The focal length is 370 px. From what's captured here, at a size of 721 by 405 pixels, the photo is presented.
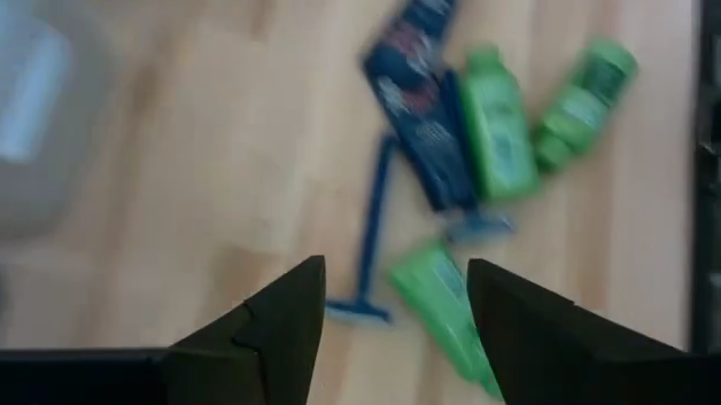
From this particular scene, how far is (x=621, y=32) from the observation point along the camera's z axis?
28.0 centimetres

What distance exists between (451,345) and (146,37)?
25.3cm

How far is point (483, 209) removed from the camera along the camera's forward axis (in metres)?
0.24

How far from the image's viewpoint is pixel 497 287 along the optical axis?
0.281 feet

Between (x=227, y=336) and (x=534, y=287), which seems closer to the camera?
(x=227, y=336)

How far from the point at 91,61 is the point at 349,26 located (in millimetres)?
155

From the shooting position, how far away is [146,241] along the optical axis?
0.21 meters

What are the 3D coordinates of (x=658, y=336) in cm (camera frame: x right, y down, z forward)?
(20.5, 9.2, 24.9)

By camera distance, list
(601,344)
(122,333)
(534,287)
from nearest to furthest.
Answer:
(601,344)
(534,287)
(122,333)

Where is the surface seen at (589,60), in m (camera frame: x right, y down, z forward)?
(0.150, -0.093, 0.240)

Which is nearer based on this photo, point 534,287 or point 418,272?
point 534,287

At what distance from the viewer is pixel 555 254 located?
24.6 centimetres

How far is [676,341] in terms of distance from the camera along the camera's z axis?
0.25m

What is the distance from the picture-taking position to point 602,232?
0.831 ft

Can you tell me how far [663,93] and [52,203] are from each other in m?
0.41

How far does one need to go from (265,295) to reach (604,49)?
0.893ft

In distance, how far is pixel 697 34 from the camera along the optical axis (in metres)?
0.29

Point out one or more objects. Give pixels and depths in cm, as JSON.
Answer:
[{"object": "thin blue razor", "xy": [371, 232], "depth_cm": 22.8}, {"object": "green bottle", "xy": [443, 310], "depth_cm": 20.2}]
